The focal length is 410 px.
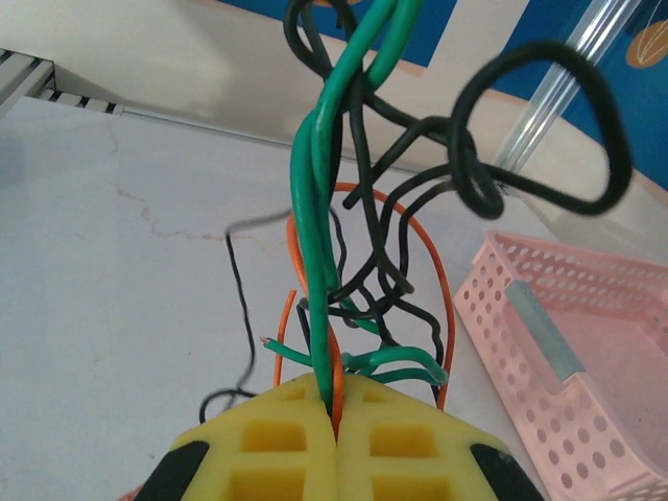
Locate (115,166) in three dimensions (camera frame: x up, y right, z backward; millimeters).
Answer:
(81, -208, -392)

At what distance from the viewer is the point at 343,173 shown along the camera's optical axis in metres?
0.539

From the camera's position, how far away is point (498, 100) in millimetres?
676

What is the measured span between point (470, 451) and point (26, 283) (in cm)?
30.2

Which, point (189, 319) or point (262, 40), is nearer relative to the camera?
point (189, 319)

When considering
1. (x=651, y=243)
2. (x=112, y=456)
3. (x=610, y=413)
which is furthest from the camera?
(x=651, y=243)

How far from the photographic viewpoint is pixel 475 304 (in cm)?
36.4

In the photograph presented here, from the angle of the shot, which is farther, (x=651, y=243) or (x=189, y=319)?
(x=651, y=243)

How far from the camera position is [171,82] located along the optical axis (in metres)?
0.556

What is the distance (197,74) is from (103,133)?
181 mm

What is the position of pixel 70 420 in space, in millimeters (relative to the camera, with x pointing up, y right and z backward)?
(-90, -138, -215)

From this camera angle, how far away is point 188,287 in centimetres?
31.0

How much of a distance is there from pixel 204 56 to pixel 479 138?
0.468 metres

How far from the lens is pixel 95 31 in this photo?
0.498 metres

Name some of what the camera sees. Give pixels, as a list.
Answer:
- orange cable (336,360)
- pink basket (585,355)
- green cable (313,177)

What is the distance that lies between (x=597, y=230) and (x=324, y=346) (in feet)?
2.136

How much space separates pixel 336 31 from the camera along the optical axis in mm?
553

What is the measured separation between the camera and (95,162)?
1.273ft
